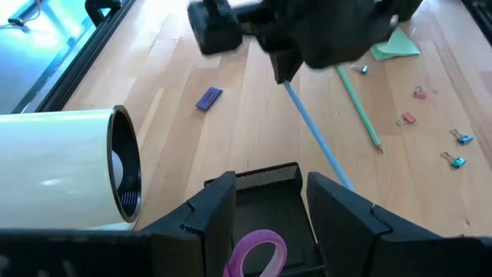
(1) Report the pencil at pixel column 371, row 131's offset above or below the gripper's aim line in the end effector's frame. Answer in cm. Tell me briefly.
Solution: Go 4.8 cm down.
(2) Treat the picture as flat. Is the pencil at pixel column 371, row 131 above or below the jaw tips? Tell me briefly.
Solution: The pencil at pixel column 371, row 131 appears above the jaw tips in the picture.
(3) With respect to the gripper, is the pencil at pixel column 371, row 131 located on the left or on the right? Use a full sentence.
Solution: To center on the pencil at pixel column 371, row 131, the arm must translate right.
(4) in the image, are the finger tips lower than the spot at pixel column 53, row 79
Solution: Yes.
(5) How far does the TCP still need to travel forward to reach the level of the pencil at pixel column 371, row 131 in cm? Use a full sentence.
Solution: Counting only the direction the gripper points, the pencil at pixel column 371, row 131 is ahead of the jaw tips by 22.9 cm.
